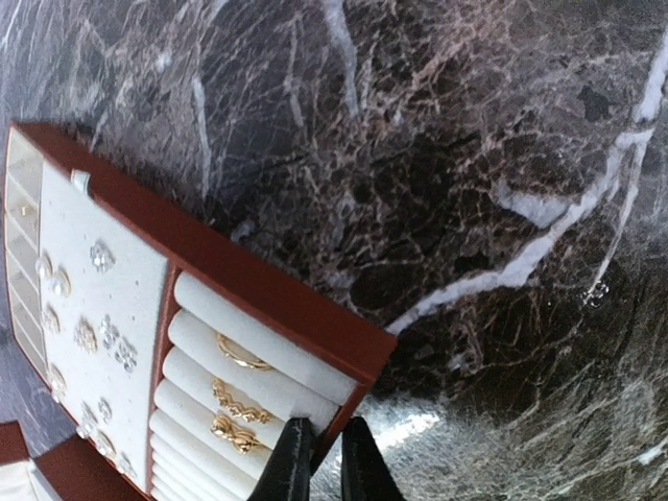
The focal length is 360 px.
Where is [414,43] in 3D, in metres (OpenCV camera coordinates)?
(0.023, -0.052, 0.078)

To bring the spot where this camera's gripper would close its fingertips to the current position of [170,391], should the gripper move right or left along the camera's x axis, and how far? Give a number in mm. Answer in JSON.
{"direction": "left", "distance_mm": 52}

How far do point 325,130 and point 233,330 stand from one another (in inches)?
2.31

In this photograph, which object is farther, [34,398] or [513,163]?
[34,398]

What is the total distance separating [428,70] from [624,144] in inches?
2.07

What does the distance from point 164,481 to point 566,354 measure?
0.547 feet

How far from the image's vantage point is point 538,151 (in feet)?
0.236

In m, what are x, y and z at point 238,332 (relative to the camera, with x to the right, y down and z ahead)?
(-0.023, 0.022, 0.092)

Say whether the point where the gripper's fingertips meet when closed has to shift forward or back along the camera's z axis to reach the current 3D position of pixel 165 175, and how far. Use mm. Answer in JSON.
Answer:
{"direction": "forward", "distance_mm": 25}

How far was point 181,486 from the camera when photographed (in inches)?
4.89

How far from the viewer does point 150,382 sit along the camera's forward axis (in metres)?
0.110

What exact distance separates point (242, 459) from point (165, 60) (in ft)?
0.458

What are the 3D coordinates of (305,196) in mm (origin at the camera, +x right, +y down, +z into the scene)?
(-5, -15, 98)

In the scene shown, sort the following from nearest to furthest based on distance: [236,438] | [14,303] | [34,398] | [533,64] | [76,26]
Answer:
[533,64] < [236,438] < [76,26] < [14,303] < [34,398]

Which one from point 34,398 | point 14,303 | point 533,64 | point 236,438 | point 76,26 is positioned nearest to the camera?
point 533,64

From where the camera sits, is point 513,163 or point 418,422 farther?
point 418,422

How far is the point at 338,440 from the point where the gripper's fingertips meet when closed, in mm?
15

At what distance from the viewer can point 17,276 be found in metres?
0.153

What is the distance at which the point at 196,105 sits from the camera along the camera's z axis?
0.107 metres

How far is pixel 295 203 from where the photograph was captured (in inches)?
3.93

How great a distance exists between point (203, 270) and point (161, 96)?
0.071 meters

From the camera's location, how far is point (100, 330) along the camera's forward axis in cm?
11.8

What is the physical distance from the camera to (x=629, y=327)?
6.9 centimetres

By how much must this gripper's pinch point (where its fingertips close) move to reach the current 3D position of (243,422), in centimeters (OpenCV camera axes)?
(-2.4, -0.1, 0.3)

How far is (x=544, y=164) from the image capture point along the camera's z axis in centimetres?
7.2

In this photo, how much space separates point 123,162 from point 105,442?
139mm

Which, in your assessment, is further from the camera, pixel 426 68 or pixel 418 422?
pixel 418 422
